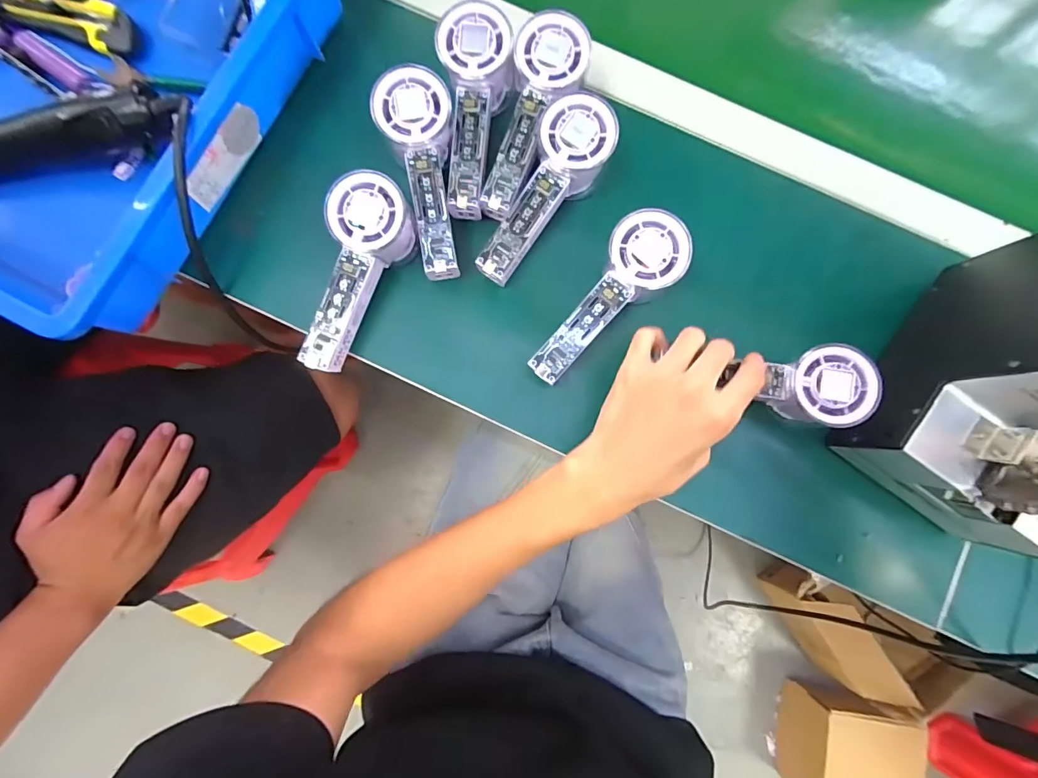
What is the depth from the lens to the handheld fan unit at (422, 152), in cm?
36.2
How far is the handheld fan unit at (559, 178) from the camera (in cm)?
36.8
